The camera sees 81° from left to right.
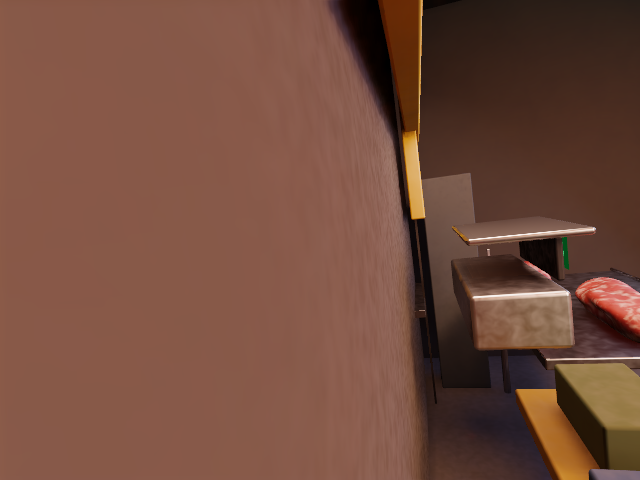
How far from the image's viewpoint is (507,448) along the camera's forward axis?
7.505 ft

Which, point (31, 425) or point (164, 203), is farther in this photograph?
point (164, 203)

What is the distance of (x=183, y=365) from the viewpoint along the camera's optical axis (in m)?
0.16

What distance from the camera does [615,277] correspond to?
8.245 ft

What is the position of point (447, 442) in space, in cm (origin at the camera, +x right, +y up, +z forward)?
(81.6, -129.5, 241.5)

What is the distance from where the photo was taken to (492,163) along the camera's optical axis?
3329 mm

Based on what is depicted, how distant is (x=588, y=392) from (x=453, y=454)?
5.015 ft

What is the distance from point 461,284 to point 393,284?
2.257ft

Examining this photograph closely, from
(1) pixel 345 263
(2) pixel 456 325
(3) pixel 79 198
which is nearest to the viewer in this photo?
(3) pixel 79 198

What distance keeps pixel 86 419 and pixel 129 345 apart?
0.084 feet

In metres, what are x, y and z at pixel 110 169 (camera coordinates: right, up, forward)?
(-0.074, 0.025, 0.133)

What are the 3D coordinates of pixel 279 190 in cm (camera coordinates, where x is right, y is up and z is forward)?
(-3.1, 3.8, 29.3)

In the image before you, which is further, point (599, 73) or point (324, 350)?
point (599, 73)

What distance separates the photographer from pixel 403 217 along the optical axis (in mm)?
2398

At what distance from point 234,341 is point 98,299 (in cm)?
9.1

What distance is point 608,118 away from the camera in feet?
10.09

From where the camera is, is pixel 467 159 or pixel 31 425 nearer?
pixel 31 425

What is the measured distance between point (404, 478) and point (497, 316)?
2.495 ft

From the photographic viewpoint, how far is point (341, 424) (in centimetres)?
39.7

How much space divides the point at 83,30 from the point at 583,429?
1346 mm

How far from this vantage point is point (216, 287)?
0.19m

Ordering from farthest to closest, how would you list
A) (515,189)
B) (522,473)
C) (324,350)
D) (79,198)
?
(515,189) > (522,473) > (324,350) > (79,198)

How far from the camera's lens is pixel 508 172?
3306 mm
